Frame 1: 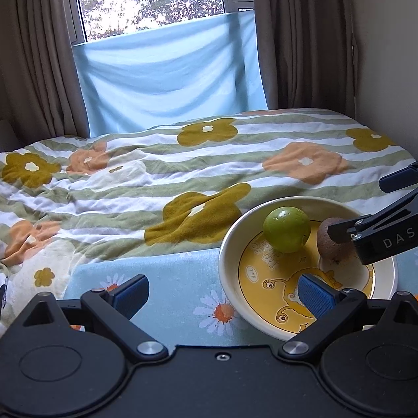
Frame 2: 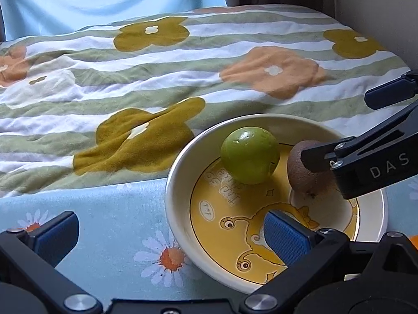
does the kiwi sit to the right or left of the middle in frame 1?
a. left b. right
b
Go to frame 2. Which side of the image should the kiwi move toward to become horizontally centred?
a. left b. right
a
